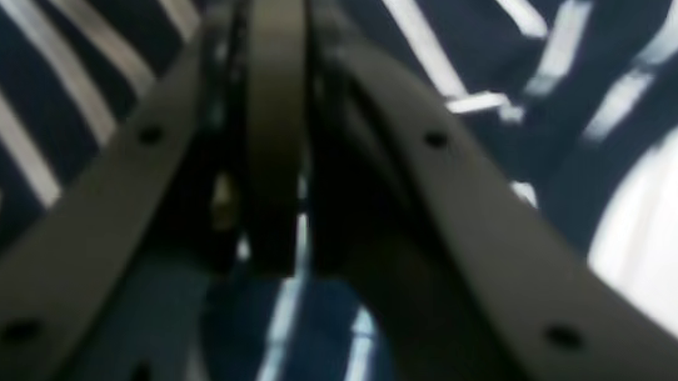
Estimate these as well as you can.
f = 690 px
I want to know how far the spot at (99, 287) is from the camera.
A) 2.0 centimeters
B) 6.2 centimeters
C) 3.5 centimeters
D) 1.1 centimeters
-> B
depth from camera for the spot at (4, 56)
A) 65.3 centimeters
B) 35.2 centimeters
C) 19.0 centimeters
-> C
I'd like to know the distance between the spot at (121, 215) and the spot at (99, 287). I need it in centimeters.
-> 1.0 centimeters
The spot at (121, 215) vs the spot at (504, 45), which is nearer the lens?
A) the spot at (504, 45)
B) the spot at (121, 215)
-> B
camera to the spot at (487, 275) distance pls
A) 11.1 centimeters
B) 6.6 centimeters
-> B
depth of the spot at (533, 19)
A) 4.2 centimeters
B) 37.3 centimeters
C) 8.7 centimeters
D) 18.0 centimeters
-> D
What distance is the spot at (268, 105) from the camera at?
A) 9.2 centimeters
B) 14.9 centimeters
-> A
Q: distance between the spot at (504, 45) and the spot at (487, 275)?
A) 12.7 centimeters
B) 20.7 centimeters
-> A
